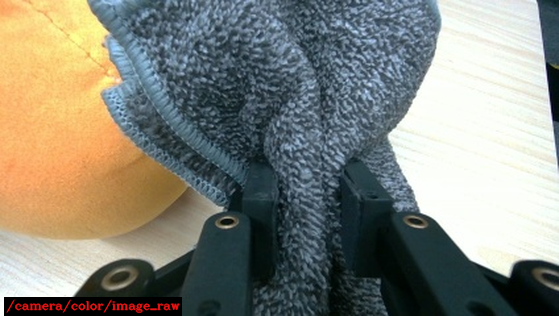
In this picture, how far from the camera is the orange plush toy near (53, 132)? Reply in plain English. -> The depth is 11.0 centimeters.
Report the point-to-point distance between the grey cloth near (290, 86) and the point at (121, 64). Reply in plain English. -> 4.6 centimeters
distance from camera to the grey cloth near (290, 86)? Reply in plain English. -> Roughly 8.0 centimeters from the viewpoint.
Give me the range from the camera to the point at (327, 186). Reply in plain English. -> It's roughly 8.5 centimeters from the lens.
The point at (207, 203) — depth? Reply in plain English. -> Somewhere near 18.1 centimeters.
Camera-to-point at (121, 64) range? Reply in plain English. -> About 7.7 centimeters.
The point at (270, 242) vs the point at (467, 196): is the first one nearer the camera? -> yes
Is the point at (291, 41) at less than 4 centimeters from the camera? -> no
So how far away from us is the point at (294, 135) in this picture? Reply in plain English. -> 8.0 centimeters.
